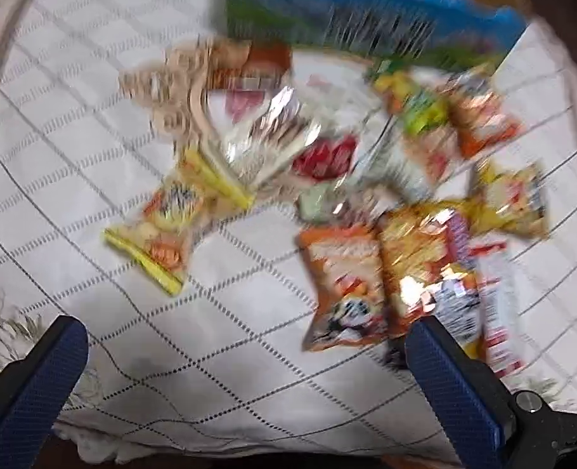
* **the yellow-edged packet at pixel [167, 228] depth:** 32.8 cm
* **depth difference (point [195, 7] farther than point [99, 296]):** 4.9 cm
* **point [67, 175] camera range:** 31.9 cm
* **point [532, 271] z distance from camera:** 34.2 cm
* **point [129, 400] range from camera:** 31.6 cm
* **distance camera to point [174, 31]:** 35.5 cm
* **depth at point [512, 128]:** 36.2 cm
